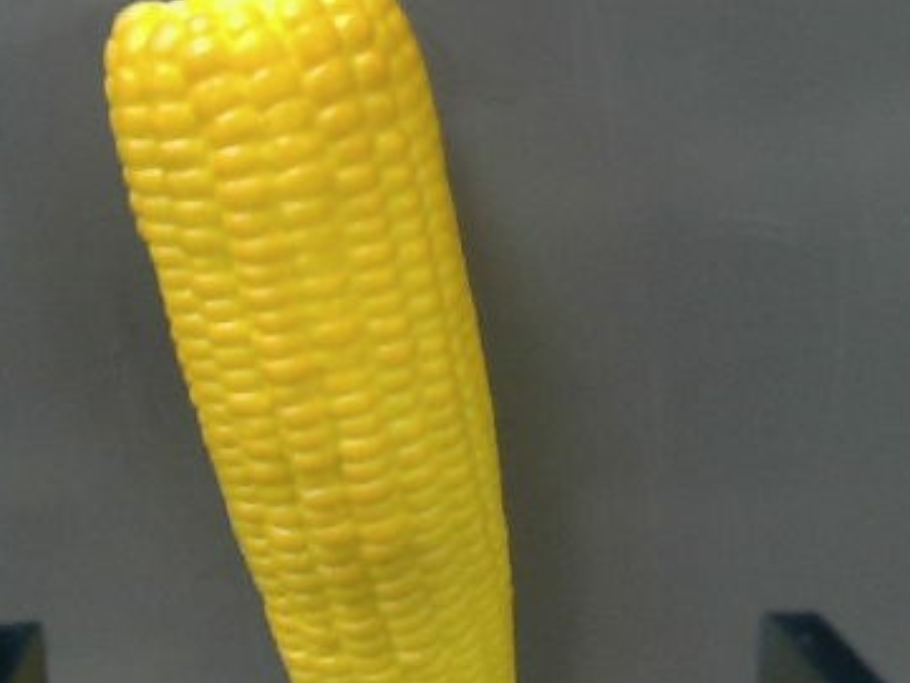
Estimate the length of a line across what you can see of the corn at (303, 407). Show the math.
Actual size ~ 4.7 cm
Edges: (201, 432), (483, 364)
Size in the image = sqrt((483 - 201)**2 + (432 - 364)**2) = 290 px
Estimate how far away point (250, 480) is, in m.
0.183
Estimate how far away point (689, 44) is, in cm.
20.5
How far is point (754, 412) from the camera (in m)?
0.226
